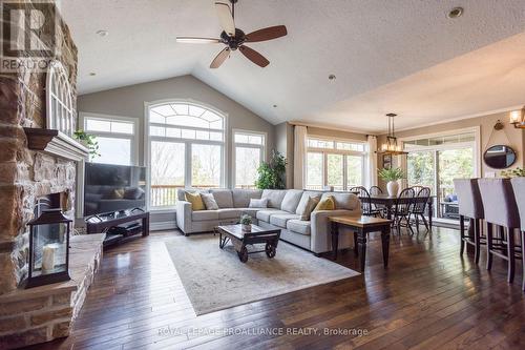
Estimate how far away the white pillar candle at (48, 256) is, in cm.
194.6
